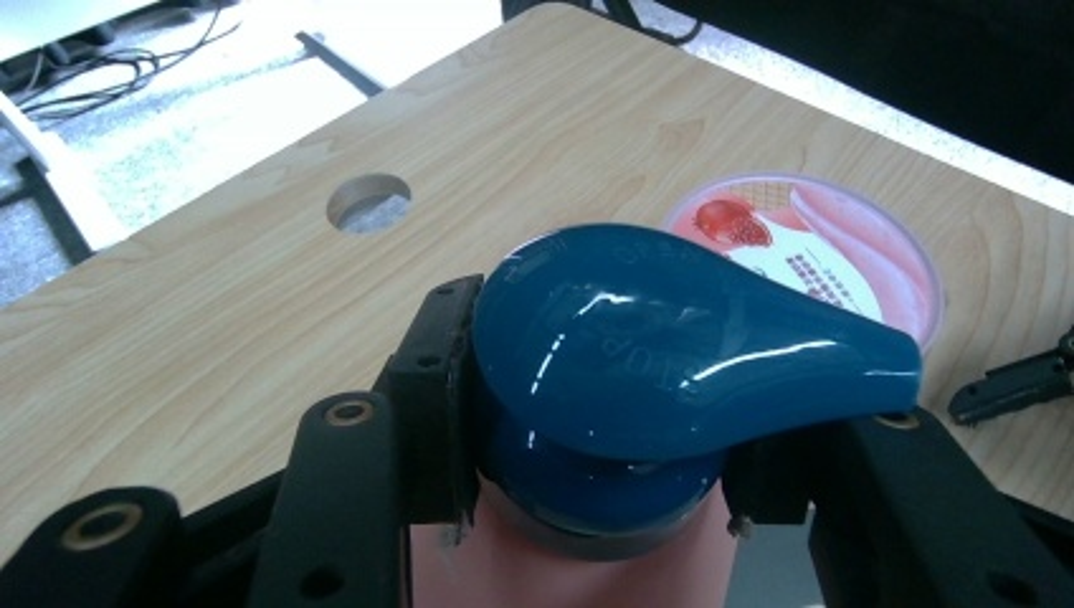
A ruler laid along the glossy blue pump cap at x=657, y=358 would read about 0.06 metres.
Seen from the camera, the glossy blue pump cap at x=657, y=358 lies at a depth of 0.07 metres.
